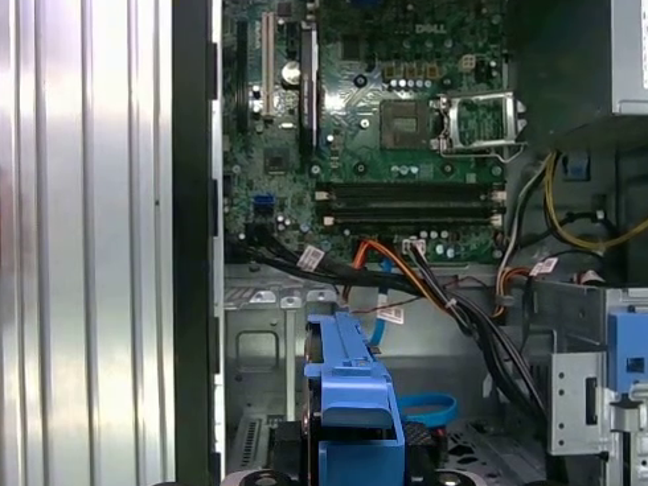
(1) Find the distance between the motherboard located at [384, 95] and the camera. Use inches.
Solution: 18
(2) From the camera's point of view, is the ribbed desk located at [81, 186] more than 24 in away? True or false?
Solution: false
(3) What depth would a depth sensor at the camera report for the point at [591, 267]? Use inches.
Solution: 17
